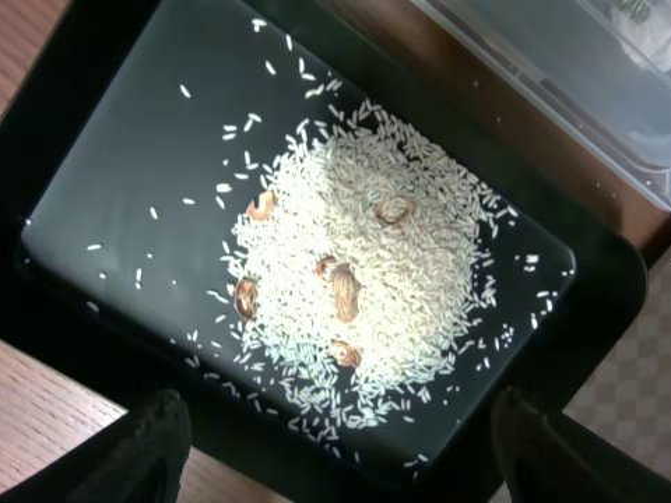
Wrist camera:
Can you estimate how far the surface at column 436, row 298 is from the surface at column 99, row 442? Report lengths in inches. 7.4 in
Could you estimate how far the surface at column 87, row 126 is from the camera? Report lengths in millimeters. 210 mm
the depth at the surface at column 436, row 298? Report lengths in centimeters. 23.4 cm
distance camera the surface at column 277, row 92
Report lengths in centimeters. 21.4 cm
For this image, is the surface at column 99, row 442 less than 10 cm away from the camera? yes
